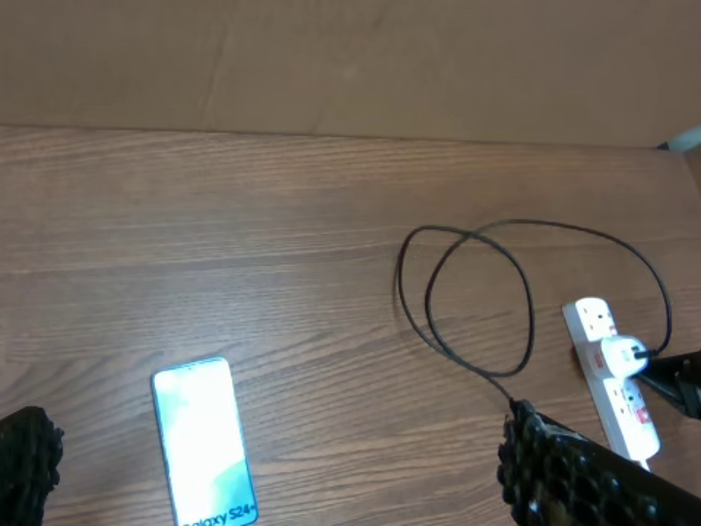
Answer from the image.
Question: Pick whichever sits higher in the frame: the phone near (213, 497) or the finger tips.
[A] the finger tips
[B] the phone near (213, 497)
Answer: A

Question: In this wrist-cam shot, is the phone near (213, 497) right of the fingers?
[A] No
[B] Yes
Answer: A

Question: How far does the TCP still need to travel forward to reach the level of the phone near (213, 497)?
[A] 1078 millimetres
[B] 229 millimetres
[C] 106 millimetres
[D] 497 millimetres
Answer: B

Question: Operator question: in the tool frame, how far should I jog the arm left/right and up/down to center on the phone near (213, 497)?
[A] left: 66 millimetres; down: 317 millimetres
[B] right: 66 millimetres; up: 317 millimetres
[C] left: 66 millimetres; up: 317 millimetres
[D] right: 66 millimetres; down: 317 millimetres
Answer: A

